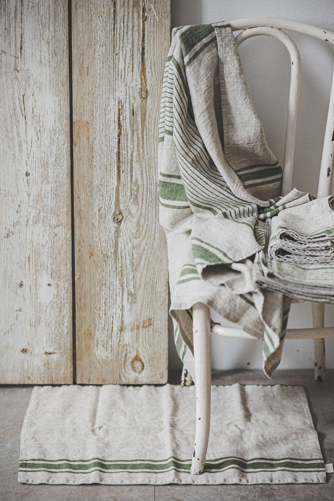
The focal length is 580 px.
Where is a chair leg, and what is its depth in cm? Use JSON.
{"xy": [201, 385], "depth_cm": 120.5}
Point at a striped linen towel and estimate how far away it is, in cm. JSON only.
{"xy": [168, 436], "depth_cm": 135.6}
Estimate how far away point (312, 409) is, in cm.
147.6
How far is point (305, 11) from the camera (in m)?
1.423
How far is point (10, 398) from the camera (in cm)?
152.0
